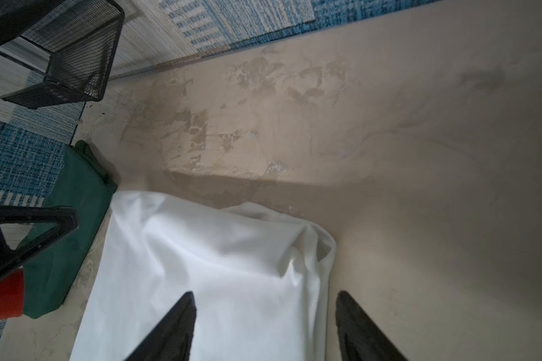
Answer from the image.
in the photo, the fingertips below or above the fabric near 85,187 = below
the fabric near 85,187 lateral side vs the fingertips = left
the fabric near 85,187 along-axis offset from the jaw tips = 11 in
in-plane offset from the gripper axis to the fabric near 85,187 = 12 in left, then 3 in down
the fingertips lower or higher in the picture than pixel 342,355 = higher
